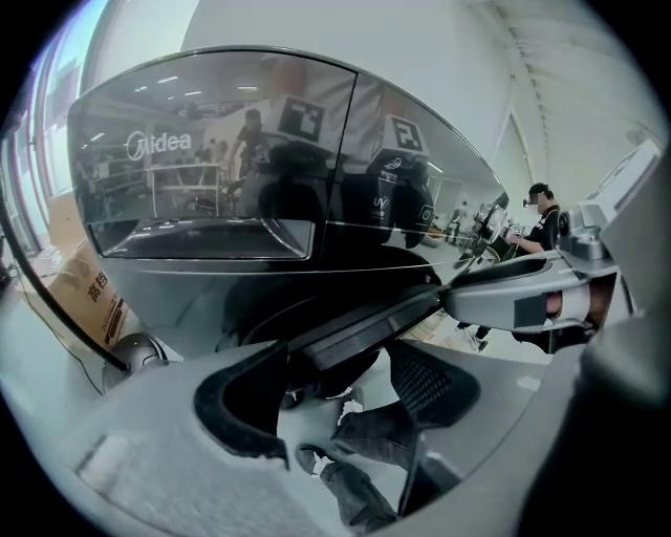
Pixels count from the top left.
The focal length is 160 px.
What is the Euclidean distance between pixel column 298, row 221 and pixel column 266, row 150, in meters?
0.043 m.

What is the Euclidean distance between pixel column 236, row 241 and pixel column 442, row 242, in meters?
0.198 m.

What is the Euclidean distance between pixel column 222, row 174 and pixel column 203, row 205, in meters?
0.021 m.

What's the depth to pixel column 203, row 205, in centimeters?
6.9 cm.

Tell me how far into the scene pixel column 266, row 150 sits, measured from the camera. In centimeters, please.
6.4 cm.

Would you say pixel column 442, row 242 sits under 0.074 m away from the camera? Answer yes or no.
No.

